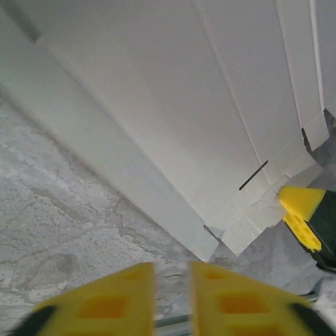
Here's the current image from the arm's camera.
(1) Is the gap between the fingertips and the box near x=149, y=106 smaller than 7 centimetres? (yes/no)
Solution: no
